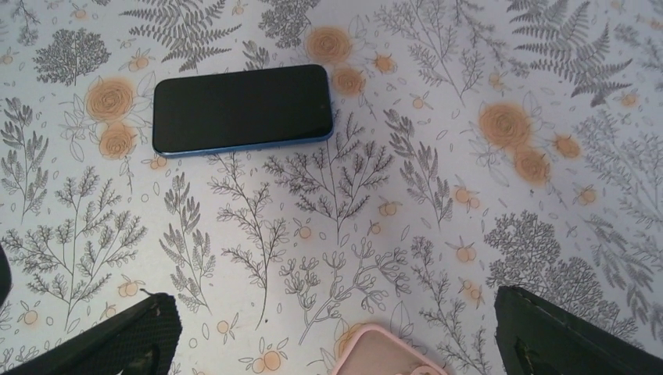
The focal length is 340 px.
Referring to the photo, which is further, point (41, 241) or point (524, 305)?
point (41, 241)

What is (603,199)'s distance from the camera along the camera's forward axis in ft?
0.91

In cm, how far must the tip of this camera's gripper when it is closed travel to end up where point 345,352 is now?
15.5

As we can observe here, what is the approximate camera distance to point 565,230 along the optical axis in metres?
0.27

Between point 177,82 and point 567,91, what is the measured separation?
0.35 meters

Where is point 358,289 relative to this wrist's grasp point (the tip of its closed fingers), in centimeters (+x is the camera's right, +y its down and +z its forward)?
(1.7, 4.0, 15.5)

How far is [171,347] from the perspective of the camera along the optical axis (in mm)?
92

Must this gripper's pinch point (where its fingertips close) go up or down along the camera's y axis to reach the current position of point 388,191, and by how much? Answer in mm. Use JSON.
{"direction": "up", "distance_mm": 34}

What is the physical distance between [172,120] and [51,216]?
0.12 meters

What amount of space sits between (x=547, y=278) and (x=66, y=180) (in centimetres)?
38.6

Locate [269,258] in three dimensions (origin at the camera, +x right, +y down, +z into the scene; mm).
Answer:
(-48, 52, 253)

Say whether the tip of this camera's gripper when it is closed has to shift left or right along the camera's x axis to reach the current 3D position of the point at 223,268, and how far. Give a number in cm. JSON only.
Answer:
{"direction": "left", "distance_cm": 8.4}

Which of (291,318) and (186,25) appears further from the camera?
(186,25)

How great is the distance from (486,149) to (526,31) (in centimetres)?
13.5

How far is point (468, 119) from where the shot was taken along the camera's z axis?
292mm

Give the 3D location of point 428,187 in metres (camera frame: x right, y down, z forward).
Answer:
(0.078, -0.002, 0.273)

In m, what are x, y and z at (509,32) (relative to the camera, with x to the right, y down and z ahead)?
(0.169, -0.151, 0.318)

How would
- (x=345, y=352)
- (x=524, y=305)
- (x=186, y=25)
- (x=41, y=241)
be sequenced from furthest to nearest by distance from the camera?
(x=186, y=25), (x=41, y=241), (x=345, y=352), (x=524, y=305)

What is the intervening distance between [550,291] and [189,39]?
37.0 centimetres

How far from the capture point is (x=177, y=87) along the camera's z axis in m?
0.28

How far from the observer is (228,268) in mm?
251

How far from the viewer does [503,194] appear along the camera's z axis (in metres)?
0.27

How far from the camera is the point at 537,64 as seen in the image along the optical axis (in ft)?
1.02

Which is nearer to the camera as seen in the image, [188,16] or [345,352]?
[345,352]

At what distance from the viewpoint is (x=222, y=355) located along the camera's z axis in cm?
23.5

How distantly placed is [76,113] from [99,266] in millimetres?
133

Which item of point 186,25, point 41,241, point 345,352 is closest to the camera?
point 345,352
